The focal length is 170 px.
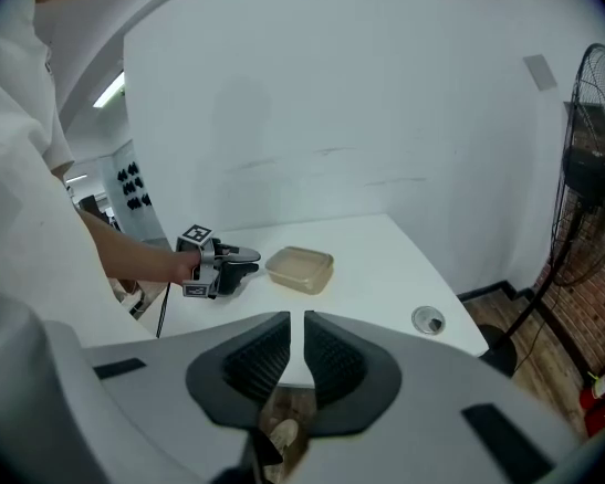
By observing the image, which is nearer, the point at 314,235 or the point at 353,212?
the point at 314,235

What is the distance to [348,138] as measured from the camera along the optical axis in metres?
0.548

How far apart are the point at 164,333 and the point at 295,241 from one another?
1.589 feet

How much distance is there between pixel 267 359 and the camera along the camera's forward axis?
79mm

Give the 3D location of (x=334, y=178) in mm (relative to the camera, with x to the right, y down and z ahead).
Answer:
(128, -249, 626)

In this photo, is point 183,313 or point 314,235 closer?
point 183,313

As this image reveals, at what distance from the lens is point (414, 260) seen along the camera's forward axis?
1.356 feet

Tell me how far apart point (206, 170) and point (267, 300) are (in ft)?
2.051

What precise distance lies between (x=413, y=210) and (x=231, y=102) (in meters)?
0.883

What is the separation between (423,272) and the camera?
0.370 m

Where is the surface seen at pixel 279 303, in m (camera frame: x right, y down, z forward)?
(-0.052, 0.142, 0.371)

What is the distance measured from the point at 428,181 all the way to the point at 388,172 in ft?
0.635

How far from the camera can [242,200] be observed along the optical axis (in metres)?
0.699

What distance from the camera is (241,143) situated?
57.9 centimetres

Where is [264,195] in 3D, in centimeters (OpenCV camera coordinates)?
(-15.9, -19.9, 68.0)

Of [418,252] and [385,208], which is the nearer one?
[418,252]

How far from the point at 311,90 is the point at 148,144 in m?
0.822

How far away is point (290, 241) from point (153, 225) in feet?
13.403

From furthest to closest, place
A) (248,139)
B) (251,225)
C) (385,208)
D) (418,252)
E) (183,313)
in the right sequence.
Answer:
1. (251,225)
2. (385,208)
3. (248,139)
4. (418,252)
5. (183,313)

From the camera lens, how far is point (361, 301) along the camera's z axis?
1.119 ft

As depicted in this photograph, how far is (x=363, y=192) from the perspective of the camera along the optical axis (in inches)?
25.40

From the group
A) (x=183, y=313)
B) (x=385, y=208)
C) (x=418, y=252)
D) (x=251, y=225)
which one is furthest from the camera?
(x=251, y=225)

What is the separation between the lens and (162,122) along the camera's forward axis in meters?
0.523
